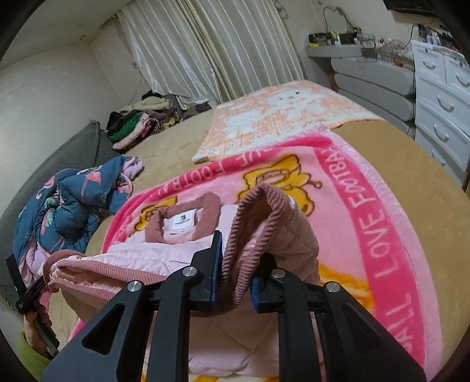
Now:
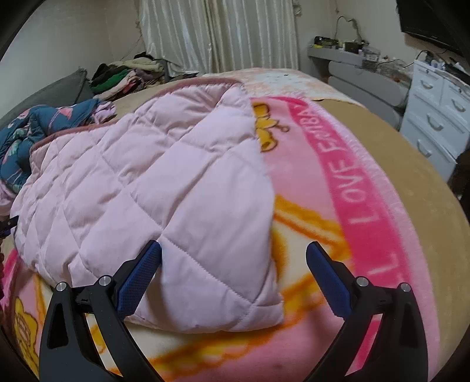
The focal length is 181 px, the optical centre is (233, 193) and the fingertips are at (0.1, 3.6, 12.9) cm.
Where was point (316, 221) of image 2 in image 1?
[350, 283]
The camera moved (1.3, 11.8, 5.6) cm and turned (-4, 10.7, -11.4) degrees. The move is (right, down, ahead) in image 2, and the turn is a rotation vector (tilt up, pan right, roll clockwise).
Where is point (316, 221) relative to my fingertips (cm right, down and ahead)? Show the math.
In image 1: (350, 283)
Lens distortion: too large to triangulate
Estimated depth: about 19.1 cm
Right of the camera: about 9.6 cm
Down from the camera: about 3.2 cm
From the fingertips = (right, down, depth) - fingertips = (9.6, 3.2, 19.1) - (0.1, 3.6, 12.9) = (9.5, -0.4, 6.2) cm
Between the fingers? no
